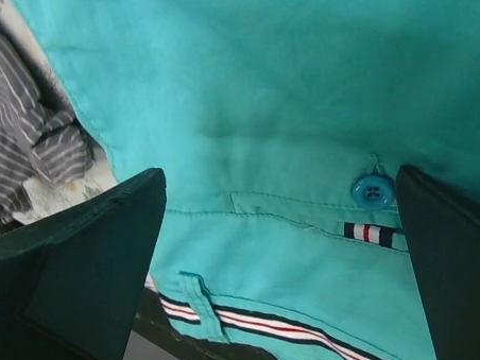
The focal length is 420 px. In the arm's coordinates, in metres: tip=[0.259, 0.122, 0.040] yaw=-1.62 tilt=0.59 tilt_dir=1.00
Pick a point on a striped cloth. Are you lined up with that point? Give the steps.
Striped cloth: pixel (41, 142)
Spot straight below the gripper: (297, 160)
Gap right in the image: about -0.178 m
Gap up in the image: about -0.056 m (as if seen from straight overhead; perspective puts the point's pixel above the landing spot)
Image right, in the arm's axes = (cos(yaw), sin(yaw)) = (cos(-1.62), sin(-1.62)) = (-0.049, -0.999)
Image up, in the arm's axes = (-sin(yaw), cos(yaw)) = (0.999, -0.049)
Move = gap right * image right + gap up * image up = -0.178 * (-0.049, -0.999) + (-0.056) * (0.999, -0.049) = (-0.047, 0.181) m
New position = tip + move = (0.259, 0.122) + (-0.047, 0.181) = (0.212, 0.303) m
Length of the move = sqrt((-0.047)^2 + 0.181^2) = 0.187 m
Lined up (within 0.02 m)? 0.187 >= 0.02, so no
